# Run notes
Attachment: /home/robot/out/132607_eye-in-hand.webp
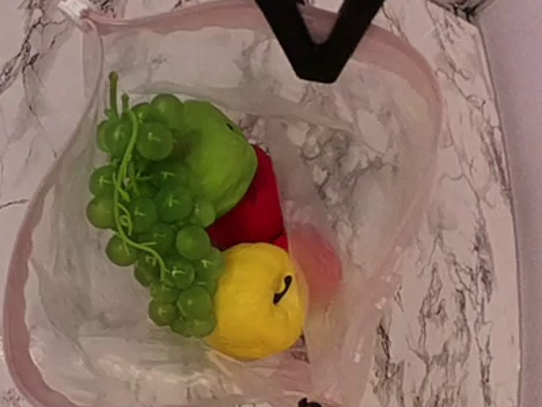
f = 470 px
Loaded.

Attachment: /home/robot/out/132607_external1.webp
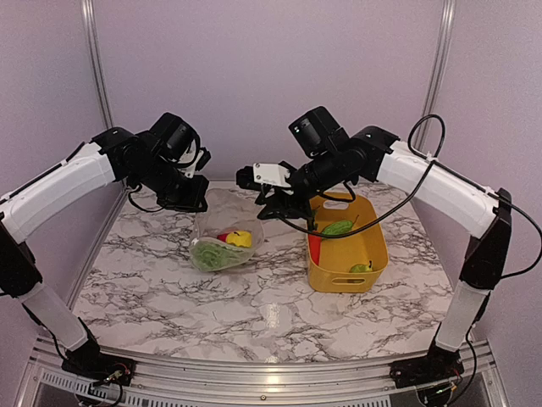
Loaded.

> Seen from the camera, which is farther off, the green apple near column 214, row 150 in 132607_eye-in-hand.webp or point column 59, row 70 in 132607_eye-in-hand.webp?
point column 59, row 70 in 132607_eye-in-hand.webp
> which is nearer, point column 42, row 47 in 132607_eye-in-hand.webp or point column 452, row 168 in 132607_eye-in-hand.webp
point column 42, row 47 in 132607_eye-in-hand.webp
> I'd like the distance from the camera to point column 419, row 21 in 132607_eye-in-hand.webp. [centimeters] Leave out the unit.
61.3
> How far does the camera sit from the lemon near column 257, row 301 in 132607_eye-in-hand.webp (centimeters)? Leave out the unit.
27.3
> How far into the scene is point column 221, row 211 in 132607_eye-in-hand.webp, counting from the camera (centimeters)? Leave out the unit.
28.4
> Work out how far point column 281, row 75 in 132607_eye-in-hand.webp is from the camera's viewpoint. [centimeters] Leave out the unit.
47.0
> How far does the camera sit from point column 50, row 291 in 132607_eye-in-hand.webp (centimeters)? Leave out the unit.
32.1
